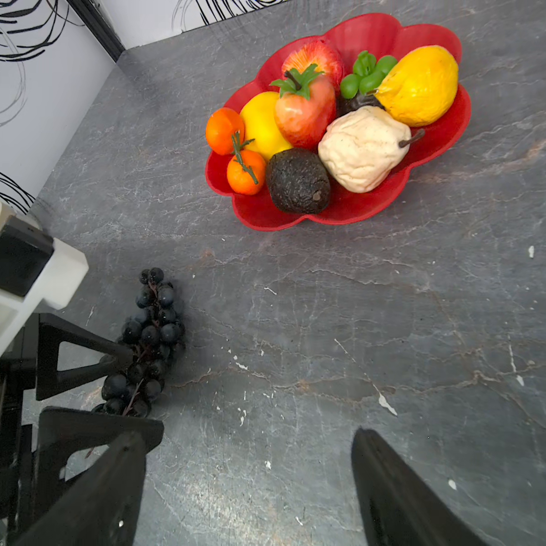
If you stood opposite the camera facing the lens, which side is the lemon near (416, 93) on, right or left? Left
Which direction, left or right, should a viewer glance to move from the red apple near (318, 53) over to the smaller orange near (224, 122) in this picture? Left
Cropping steadily from the right border, which object starts losing pixels first: the smaller orange near (224, 122) or the lemon near (416, 93)? The lemon
